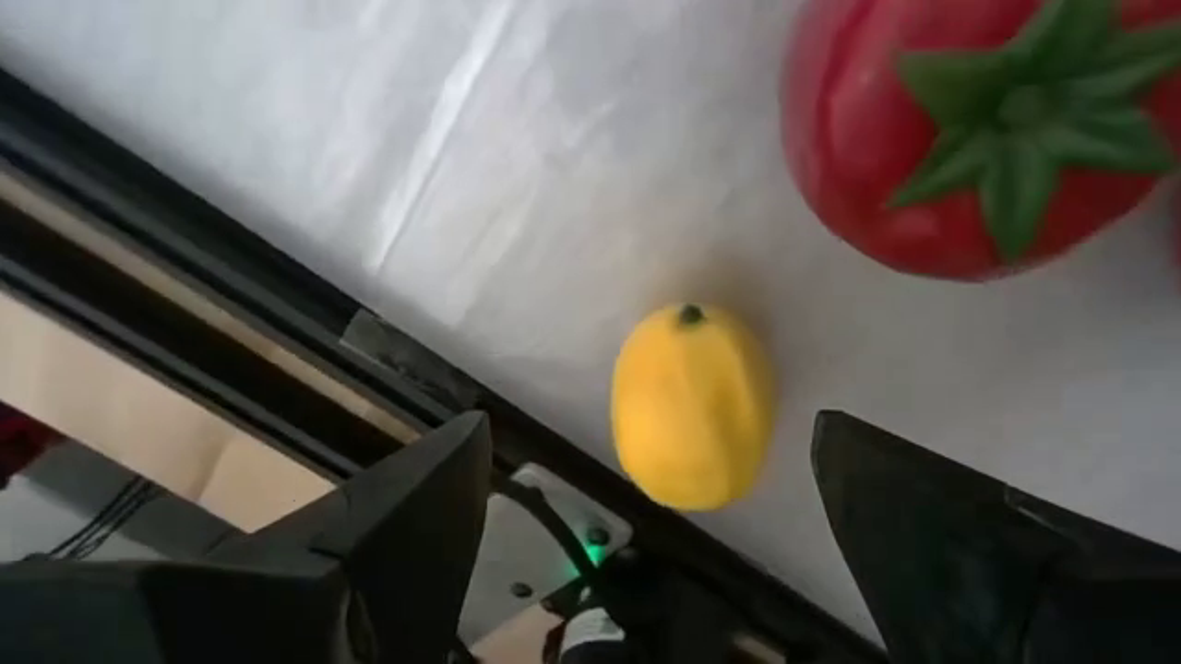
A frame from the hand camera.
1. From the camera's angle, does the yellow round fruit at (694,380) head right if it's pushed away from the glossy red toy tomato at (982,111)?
no
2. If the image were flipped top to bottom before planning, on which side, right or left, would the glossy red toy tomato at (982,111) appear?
right
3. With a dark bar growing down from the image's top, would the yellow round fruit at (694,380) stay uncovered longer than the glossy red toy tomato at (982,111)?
yes
